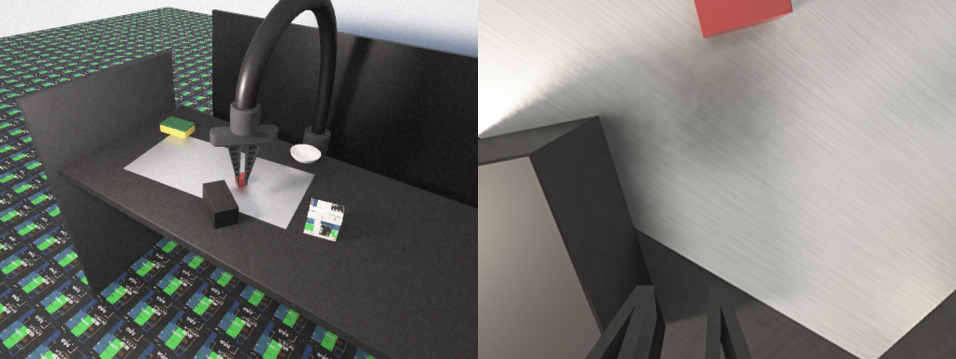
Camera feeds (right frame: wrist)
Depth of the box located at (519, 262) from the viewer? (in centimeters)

9.8 cm

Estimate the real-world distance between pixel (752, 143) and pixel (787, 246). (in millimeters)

54 mm

